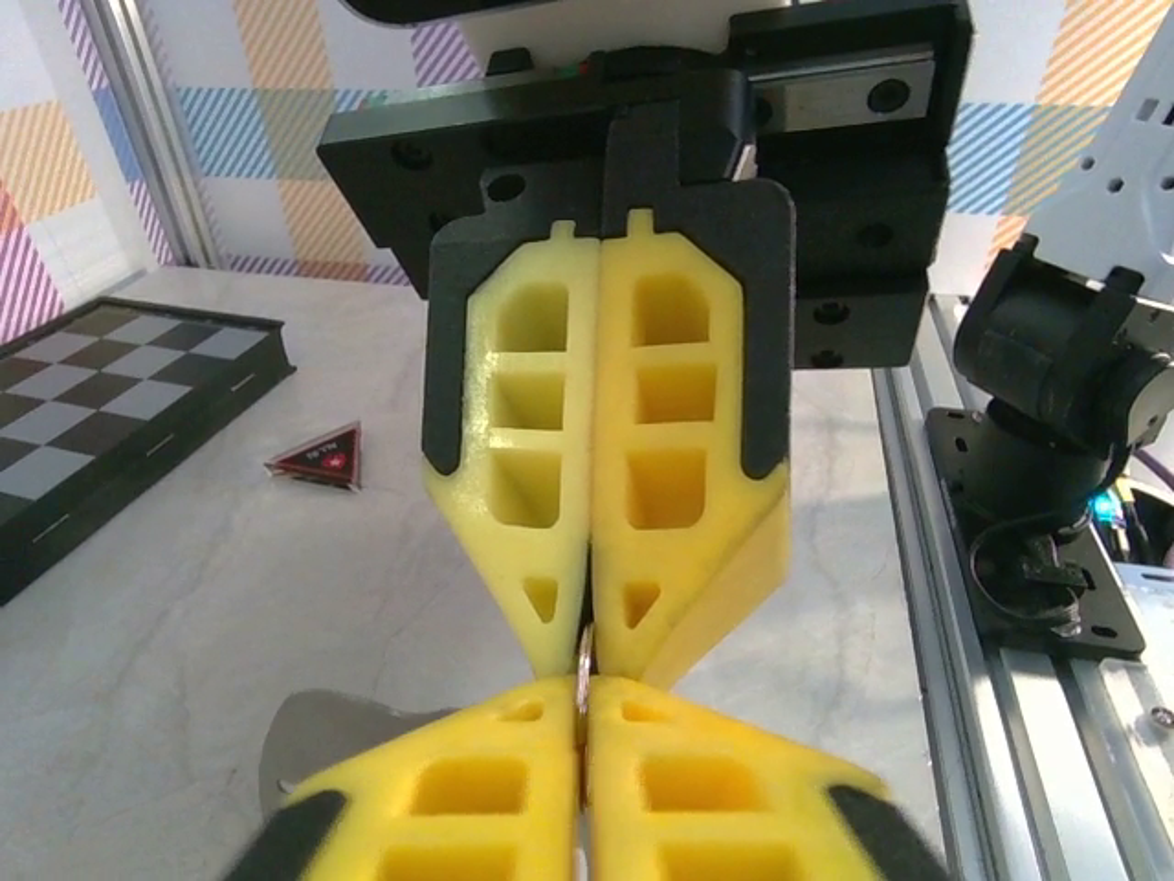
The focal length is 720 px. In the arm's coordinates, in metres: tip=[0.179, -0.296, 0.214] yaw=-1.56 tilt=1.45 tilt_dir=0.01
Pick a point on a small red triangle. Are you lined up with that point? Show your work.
Small red triangle: pixel (332, 454)
Going straight down, the gripper lands at: (582, 715)
Gap right in the picture ≈ -0.162 m
Gap up in the picture ≈ 0.326 m
Picture right, in the arm's axes = (cos(yaw), sin(yaw)) = (cos(-1.56), sin(-1.56)) = (0.011, -1.000)
Picture up, in the arm's axes = (-sin(yaw), cos(yaw)) = (1.000, 0.011)
Move = gap right × picture right + gap up × picture up = -0.162 × (0.011, -1.000) + 0.326 × (1.000, 0.011) = (0.324, 0.166) m
New position = tip + move = (0.179, -0.296) + (0.324, 0.166) = (0.503, -0.130) m
Length of the move = √(0.324² + 0.166²) = 0.364 m
Lined up (within 0.02 m)? 0.364 ≥ 0.02, so no
